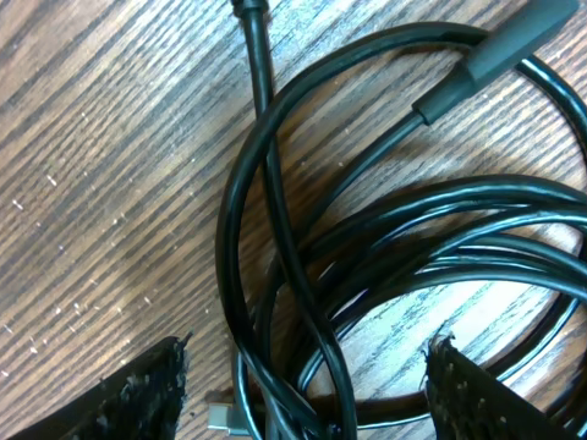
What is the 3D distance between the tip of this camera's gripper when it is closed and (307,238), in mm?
33

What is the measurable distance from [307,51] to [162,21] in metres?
0.037

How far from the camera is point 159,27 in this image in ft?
0.333

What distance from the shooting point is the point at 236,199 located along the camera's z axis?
90mm

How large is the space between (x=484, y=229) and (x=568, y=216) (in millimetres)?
20

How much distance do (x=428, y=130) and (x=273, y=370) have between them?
76 millimetres

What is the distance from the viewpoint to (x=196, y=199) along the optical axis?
0.373 ft

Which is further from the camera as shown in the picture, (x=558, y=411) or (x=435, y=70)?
(x=558, y=411)

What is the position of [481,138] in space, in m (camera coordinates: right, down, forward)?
(0.051, -0.022, 0.106)

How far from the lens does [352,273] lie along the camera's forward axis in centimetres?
10.9

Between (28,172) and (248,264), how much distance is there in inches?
2.60

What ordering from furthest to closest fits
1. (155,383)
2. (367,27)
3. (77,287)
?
(77,287) > (367,27) > (155,383)

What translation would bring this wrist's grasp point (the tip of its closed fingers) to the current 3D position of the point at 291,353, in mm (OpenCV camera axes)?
(-4, 6, 24)

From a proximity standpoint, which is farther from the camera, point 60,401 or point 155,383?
point 60,401

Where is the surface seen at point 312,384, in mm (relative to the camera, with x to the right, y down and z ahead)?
(6, 54, 130)

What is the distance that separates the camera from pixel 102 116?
0.108 m

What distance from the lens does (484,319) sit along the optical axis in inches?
4.78

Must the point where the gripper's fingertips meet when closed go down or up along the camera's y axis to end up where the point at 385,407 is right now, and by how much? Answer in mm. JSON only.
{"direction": "down", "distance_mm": 29}

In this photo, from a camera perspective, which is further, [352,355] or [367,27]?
[352,355]

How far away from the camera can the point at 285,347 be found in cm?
12.1

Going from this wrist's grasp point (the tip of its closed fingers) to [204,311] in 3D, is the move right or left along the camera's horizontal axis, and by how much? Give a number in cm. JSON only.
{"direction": "left", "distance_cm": 3.1}

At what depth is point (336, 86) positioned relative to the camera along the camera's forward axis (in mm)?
104

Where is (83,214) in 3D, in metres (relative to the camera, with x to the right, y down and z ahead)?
(-0.060, -0.002, 0.116)

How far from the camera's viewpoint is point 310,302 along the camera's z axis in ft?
0.318

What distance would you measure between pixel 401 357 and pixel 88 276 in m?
0.100

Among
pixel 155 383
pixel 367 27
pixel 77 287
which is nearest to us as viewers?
pixel 155 383
